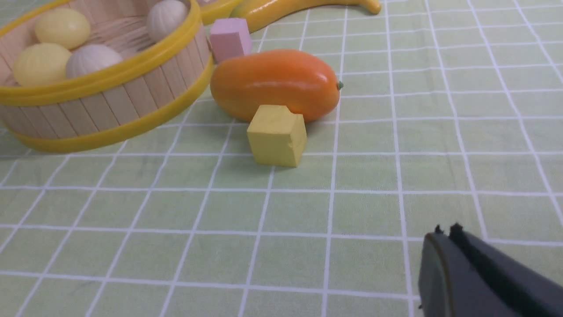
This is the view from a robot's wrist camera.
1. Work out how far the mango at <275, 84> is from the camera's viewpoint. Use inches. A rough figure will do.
12 in
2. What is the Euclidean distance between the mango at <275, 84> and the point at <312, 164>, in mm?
70 mm
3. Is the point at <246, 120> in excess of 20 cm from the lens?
yes
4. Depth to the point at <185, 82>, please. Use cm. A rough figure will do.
38 cm
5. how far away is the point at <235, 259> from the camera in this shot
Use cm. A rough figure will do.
26 cm
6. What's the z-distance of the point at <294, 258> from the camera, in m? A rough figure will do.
0.26 m
